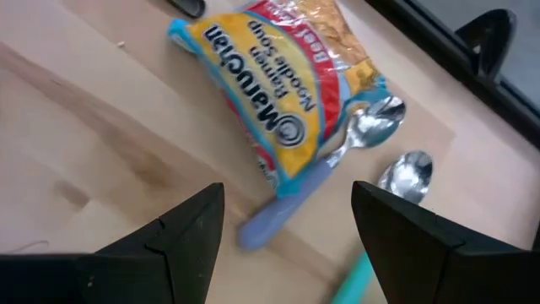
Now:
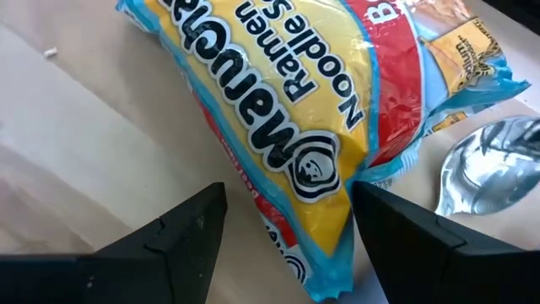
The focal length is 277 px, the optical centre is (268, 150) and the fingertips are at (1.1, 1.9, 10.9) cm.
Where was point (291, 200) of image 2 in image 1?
[274, 147]
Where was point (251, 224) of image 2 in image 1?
[246, 158]
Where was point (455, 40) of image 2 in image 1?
[356, 70]
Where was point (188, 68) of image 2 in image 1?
[221, 76]
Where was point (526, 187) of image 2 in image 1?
[386, 133]
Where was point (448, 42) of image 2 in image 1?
[353, 71]
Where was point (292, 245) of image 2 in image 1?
[272, 170]
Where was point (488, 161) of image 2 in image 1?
[367, 121]
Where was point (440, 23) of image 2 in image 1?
[348, 62]
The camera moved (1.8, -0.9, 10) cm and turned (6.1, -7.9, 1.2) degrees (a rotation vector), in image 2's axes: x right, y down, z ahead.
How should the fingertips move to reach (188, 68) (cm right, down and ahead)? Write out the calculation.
Match in image 1: (221, 76)
Lens distortion: small
Corrected for the turn = (221, 76) rotated by (-6.1, 7.9, -1.2) degrees = (259, 108)
Disparity in x = 259 - 188 = 71 px
Pixels from centre = 259 - 268 = -9 px
Depth = (focal length × move right - pixels from centre × move ahead) / disparity = (277 × 1.8 - (-9) × 10) / 71 = (498.6 - (-90)) / 71 = 588.6 / 71 = 8.3 cm
Right of the camera = (x - centre x) × depth / focal length = (188 - 268) × 8.3 / 277 = -2.4 cm
Down from the camera = (y - centre y) × depth / focal length = (68 - 150) × 8.3 / 277 = -2.5 cm
From the fingertips = (right, down, depth) - fingertips = (-2.4, -2.5, 8.3) - (1.1, 1.9, 10.9) = (-3.5, -4.4, -2.6) cm
Would the fingertips close on that exact spot? no
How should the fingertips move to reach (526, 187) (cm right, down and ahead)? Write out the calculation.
Match in image 1: (386, 133)
Lens distortion: small
Corrected for the turn = (386, 133) rotated by (-6.1, 7.9, -1.2) degrees = (434, 159)
Disparity in x = 434 - 526 = -92 px
Pixels from centre = 434 - 268 = 166 px
Depth = (focal length × move right - pixels from centre × move ahead) / disparity = (277 × 1.8 - 166 × 10) / (-92) = (498.6 - 1660) / (-92) = -1161.4 / (-92) = 12.6 cm
Right of the camera ≈ 11.9 cm
Down from the camera ≈ 1.7 cm
From the fingertips = (right, down, depth) - fingertips = (11.9, 1.7, 12.6) - (1.1, 1.9, 10.9) = (10.8, -0.2, 1.7) cm
Would the fingertips close on that exact spot? no
